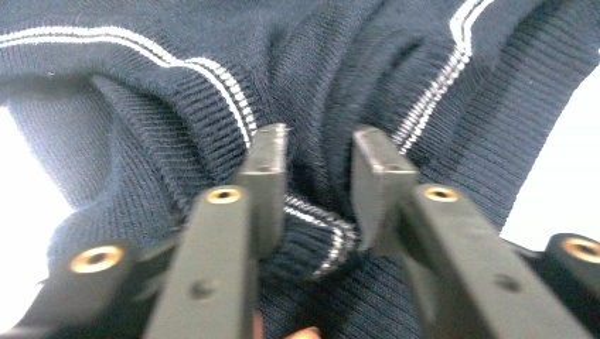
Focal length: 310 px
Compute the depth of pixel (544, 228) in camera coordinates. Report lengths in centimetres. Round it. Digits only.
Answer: 15
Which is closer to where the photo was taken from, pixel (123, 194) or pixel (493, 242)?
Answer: pixel (493, 242)
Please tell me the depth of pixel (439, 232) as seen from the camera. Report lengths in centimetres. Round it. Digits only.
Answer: 6
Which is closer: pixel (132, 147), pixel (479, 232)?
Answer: pixel (479, 232)
